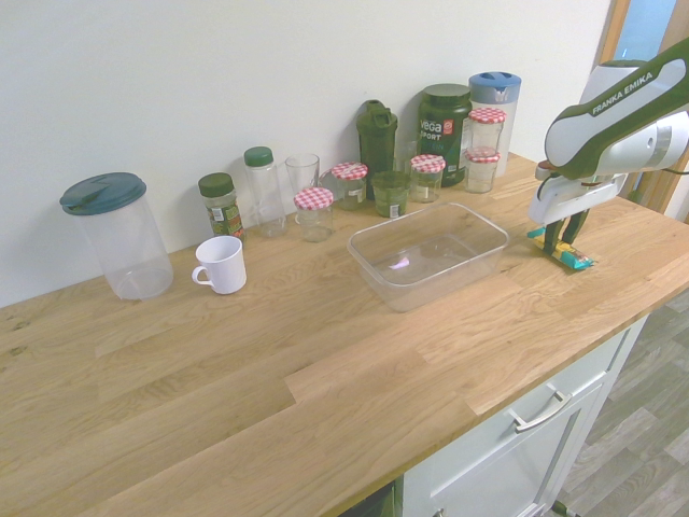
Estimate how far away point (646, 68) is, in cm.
45.2
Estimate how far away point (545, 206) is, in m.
0.704
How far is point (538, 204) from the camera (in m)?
0.713
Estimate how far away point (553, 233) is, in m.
0.787
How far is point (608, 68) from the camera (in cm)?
60.0
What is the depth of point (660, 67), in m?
0.437
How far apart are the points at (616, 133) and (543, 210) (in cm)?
22.3
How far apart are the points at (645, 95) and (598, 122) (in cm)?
6.4
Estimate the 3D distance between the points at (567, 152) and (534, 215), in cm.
17.9
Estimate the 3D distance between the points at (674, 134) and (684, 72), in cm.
16.4
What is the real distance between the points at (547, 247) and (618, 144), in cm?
30.7
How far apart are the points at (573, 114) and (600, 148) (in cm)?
6.0
